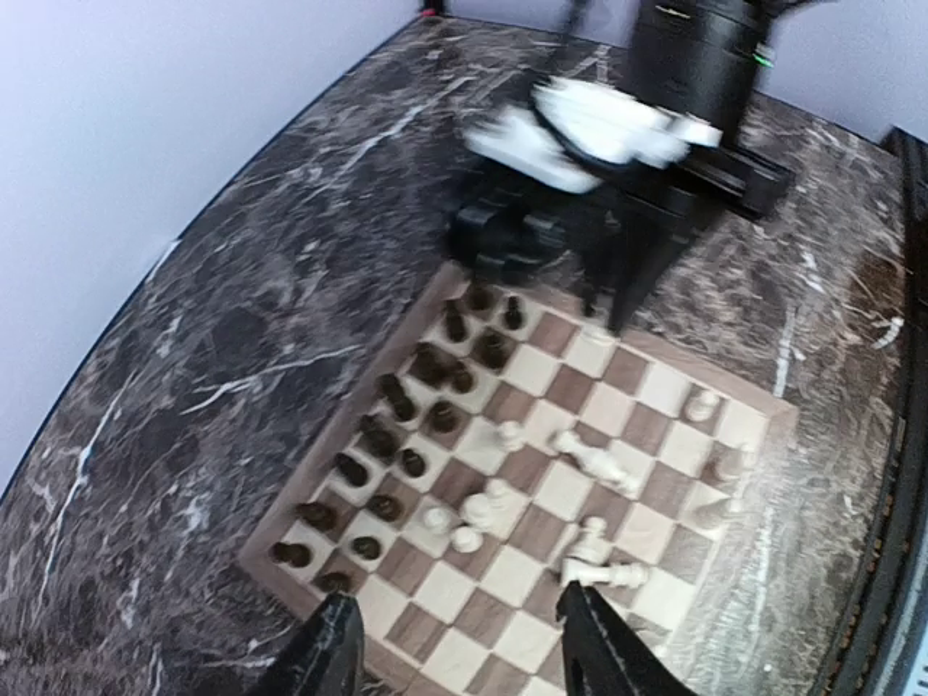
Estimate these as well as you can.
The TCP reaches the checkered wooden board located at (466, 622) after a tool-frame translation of 0.2 inches right, 6.6 inches down and 4.5 inches forward.
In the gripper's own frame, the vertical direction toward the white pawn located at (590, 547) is down.
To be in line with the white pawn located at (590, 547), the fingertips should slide 3.0 inches right.
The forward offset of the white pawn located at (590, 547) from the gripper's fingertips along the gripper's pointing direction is 5.3 inches.
